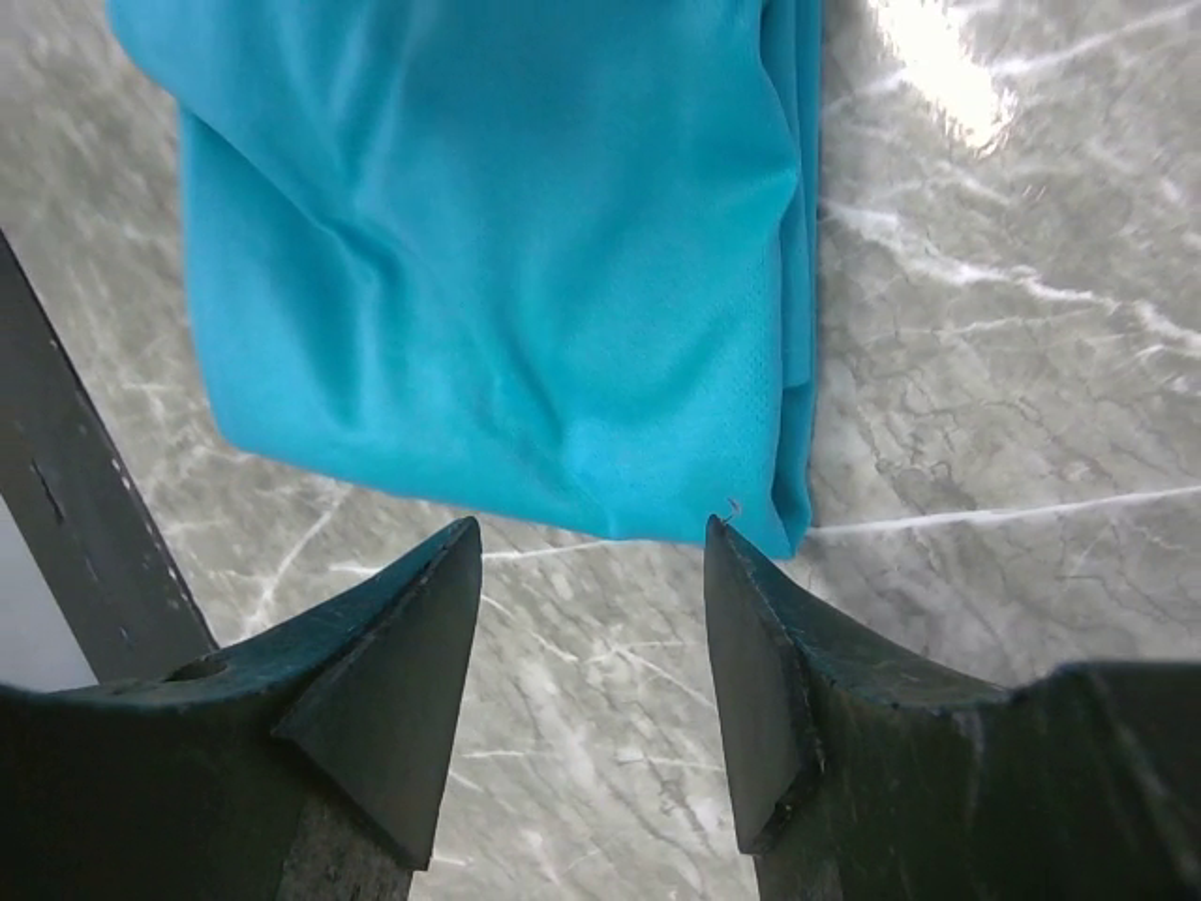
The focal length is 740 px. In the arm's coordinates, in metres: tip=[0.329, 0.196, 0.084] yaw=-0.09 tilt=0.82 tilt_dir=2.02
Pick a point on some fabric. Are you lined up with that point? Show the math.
Fabric: at (498, 235)
Where the gripper would land if lowered vertically: (686, 485)
Offset right in the image ≈ -0.055 m
Offset up in the image ≈ 0.064 m
Image right, in the arm's axes = (cos(yaw), sin(yaw)) = (cos(-0.09), sin(-0.09)) = (0.996, -0.090)
Image up, in the arm's axes = (-sin(yaw), cos(yaw)) = (0.090, 0.996)
Move = offset right × image right + offset up × image up = -0.055 × (0.996, -0.090) + 0.064 × (0.090, 0.996) = (-0.049, 0.069) m
Goal = tip + move = (0.329, 0.196) + (-0.049, 0.069) = (0.280, 0.265) m
Length of the move = √((-0.049)² + 0.069²) = 0.085 m
Lined up (within 0.02 m)? 0.085 ≥ 0.02, so no
